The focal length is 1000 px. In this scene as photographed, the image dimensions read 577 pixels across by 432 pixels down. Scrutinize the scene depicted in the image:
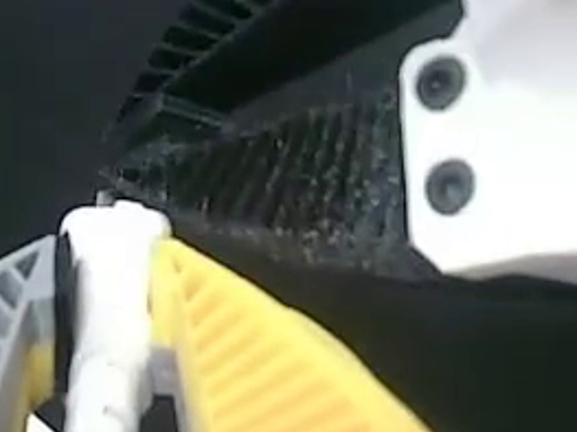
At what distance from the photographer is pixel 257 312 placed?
112 millimetres

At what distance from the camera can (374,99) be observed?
116mm

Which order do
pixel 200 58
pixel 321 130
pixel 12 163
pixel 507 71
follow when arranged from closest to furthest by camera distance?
pixel 507 71, pixel 321 130, pixel 200 58, pixel 12 163

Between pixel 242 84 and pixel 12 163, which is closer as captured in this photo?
pixel 242 84

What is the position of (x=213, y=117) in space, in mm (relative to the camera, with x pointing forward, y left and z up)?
(148, 11, 14)

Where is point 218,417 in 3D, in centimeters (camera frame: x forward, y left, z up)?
(9.8, 0.7, -1.9)

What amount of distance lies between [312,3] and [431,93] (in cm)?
3.0

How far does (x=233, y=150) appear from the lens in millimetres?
131

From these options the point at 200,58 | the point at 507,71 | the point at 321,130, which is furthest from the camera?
the point at 200,58

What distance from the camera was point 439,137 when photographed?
10.6 centimetres

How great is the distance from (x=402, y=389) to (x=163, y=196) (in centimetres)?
18.1

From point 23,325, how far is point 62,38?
1.056ft

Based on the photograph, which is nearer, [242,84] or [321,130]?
[321,130]

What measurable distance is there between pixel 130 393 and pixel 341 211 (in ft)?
0.103

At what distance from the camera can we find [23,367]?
0.109m

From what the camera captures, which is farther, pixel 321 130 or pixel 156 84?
pixel 156 84

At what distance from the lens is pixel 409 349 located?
31.8 cm

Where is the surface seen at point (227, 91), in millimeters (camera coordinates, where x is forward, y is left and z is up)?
(147, 9, 18)

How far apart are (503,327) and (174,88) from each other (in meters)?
0.214

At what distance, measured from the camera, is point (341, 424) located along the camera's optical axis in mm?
96

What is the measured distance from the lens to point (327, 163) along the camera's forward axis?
0.119 meters

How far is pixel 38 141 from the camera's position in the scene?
35.5cm
